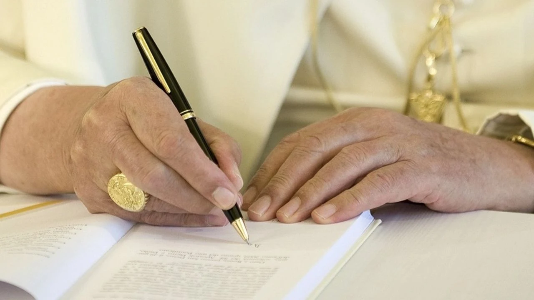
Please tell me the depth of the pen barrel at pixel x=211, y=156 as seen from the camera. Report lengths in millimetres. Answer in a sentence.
The estimated depth of the pen barrel at pixel x=211, y=156 from the camera is 502 mm.
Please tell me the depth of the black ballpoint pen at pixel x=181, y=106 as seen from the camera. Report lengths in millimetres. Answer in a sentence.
The estimated depth of the black ballpoint pen at pixel x=181, y=106 from the camera is 513 mm.
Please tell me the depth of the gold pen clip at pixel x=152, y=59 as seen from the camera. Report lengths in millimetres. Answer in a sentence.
The estimated depth of the gold pen clip at pixel x=152, y=59 from the camera is 524 mm.
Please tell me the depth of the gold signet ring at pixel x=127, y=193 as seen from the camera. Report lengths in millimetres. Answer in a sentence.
The estimated depth of the gold signet ring at pixel x=127, y=193 from the camera is 503 mm.
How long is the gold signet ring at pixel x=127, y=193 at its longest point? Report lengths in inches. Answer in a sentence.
The overall length of the gold signet ring at pixel x=127, y=193 works out to 1.0 in.
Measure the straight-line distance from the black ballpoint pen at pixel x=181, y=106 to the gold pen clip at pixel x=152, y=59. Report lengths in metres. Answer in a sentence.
The segment joining the black ballpoint pen at pixel x=181, y=106 and the gold pen clip at pixel x=152, y=59 has a length of 0.035 m.
